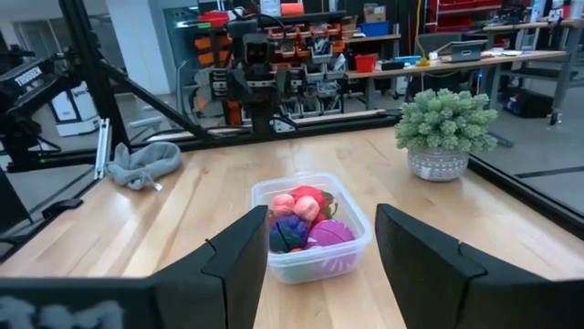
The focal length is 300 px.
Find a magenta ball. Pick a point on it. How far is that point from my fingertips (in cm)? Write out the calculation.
Where the fingertips would meet: pixel (322, 217), depth ≈ 10.9 cm
Magenta ball: pixel (331, 233), depth ≈ 32.7 cm
Ahead = object depth - fingertip depth = 32.7 - 10.9 = 21.8 cm
Right of the fingertips ≈ 3.2 cm
Down from the fingertips ≈ 5.5 cm
Distance = √(ahead² + right² + down²) = √(21.8² + 3.2² + 5.5²) = 22.7 cm
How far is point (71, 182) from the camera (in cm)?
64.7
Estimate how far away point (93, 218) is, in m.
0.53
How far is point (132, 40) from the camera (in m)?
3.87
